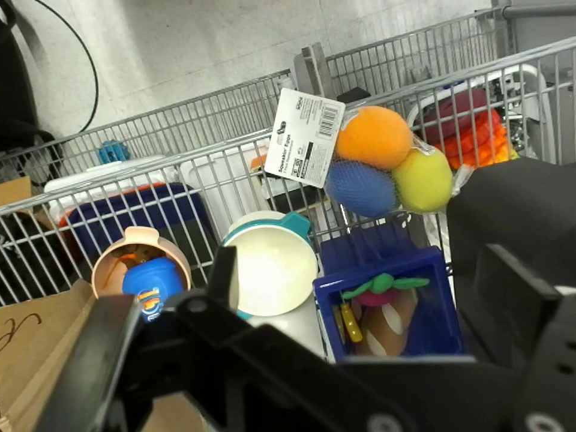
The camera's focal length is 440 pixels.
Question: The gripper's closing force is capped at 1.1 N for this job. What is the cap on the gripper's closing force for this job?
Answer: The closing force is capped at 1.1 N.

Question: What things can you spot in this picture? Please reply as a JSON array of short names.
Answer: ["wire baskets", "orange ball", "blue ball", "yellow ball", "white cardboard tag", "blue bin", "white container with teal rim", "peach-coloured cup", "cardboard box", "black gripper"]

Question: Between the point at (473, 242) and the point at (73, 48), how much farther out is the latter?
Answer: 62.2 centimeters more distance.

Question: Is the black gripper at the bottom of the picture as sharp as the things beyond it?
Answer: No, the black gripper looks blurrier than the things beyond it.

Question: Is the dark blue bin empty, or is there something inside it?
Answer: The dark blue bin has several colourful items inside it.

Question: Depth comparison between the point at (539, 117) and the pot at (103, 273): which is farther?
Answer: The point at (539, 117) is deeper.

